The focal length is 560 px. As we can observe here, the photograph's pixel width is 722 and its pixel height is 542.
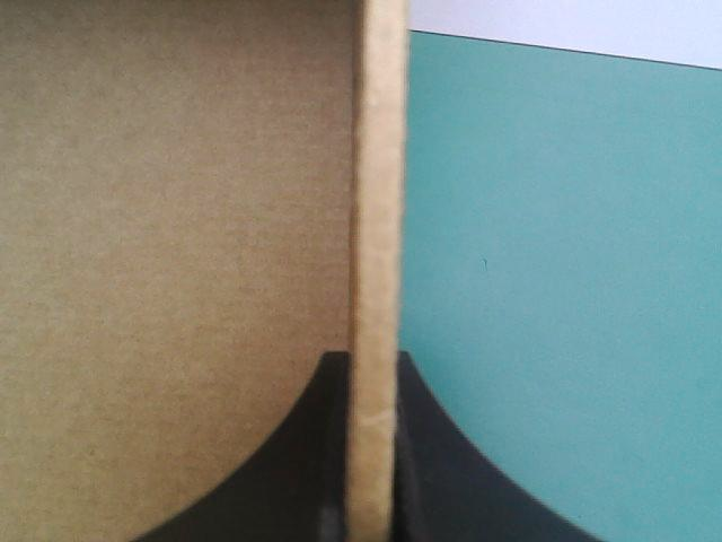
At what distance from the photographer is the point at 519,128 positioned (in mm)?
476

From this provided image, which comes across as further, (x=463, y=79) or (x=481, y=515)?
(x=463, y=79)

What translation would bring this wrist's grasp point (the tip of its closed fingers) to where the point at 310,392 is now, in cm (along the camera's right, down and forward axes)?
(-1.0, -0.6, -2.4)

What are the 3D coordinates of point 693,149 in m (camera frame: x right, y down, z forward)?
(0.262, -0.075, 0.442)

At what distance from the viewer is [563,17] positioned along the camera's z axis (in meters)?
0.51

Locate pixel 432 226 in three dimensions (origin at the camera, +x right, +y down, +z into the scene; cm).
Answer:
(6.0, -1.5, 45.6)

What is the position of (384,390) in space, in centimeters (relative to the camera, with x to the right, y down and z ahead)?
(0.3, 1.9, 7.3)

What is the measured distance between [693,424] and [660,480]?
44mm

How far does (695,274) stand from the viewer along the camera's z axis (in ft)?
1.33

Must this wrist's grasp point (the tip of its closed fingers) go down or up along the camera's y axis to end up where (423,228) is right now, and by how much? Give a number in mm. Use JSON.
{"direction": "up", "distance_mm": 45}

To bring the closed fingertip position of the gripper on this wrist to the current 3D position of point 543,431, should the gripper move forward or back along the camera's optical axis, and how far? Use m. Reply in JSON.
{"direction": "forward", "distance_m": 0.264}

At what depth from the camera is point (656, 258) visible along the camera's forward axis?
1.365ft

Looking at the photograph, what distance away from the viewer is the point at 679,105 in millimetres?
459

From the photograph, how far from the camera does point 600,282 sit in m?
0.42

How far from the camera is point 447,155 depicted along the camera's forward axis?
0.48 meters

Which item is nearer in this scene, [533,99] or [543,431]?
[543,431]

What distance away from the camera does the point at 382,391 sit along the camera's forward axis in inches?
2.86

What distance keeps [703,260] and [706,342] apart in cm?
6.1

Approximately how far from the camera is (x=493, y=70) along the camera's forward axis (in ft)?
1.65

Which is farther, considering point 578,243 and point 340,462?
point 578,243

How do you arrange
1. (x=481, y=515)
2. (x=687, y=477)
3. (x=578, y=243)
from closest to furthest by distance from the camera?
(x=481, y=515)
(x=687, y=477)
(x=578, y=243)

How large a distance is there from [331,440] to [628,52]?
0.51 metres

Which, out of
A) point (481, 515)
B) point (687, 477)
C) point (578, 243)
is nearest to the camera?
point (481, 515)

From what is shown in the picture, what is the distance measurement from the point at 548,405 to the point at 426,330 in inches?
3.91

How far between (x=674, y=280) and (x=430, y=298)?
0.18 metres

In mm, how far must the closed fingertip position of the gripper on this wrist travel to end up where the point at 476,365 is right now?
305

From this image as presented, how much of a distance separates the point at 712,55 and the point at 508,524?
0.53m
